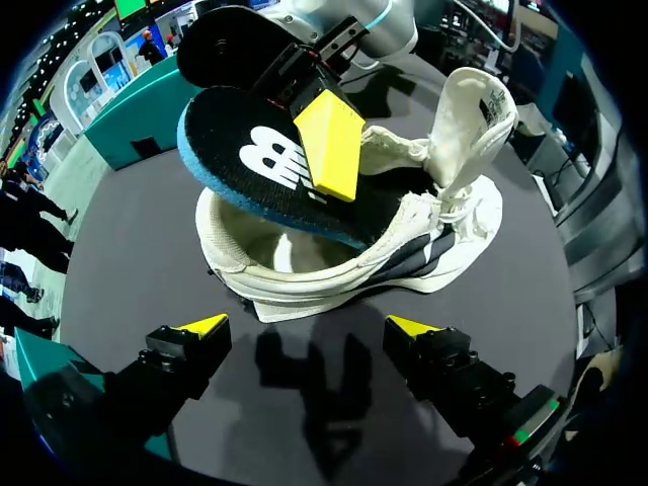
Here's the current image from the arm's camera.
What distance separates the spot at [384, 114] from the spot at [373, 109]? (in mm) 23
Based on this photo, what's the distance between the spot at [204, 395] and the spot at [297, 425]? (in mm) 93
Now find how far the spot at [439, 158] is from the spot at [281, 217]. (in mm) 116
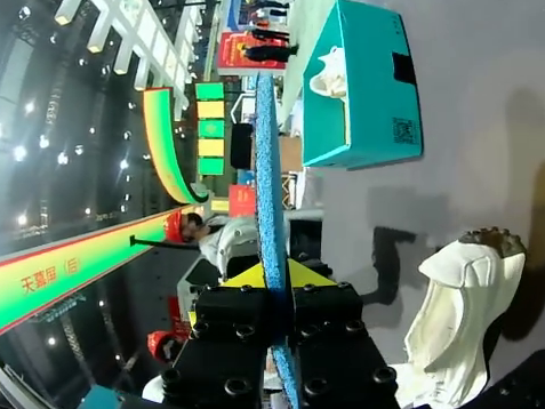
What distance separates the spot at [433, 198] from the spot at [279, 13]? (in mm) 7531
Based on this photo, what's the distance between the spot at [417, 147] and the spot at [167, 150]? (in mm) 7435
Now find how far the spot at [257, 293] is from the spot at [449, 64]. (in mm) 381
